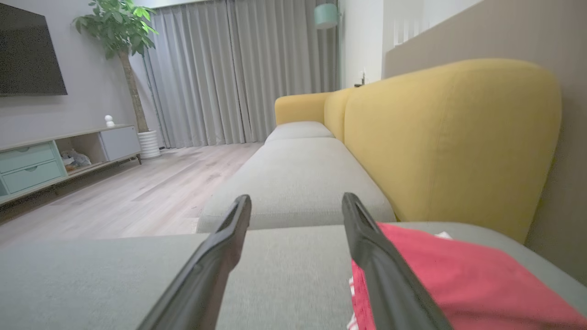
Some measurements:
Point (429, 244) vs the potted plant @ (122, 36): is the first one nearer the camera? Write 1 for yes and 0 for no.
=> 1
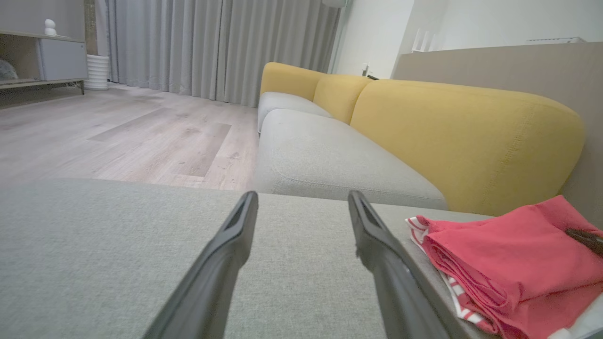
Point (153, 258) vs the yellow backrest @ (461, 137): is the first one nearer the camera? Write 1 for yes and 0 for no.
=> 1
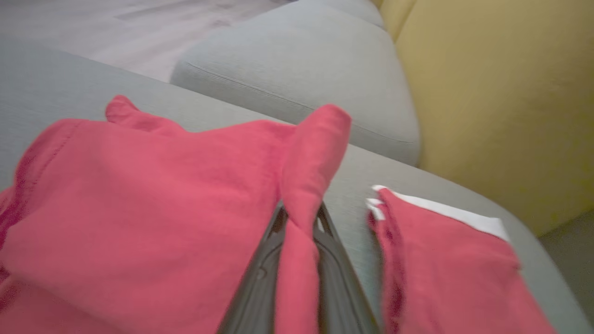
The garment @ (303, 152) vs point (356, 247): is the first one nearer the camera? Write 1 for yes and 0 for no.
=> 1
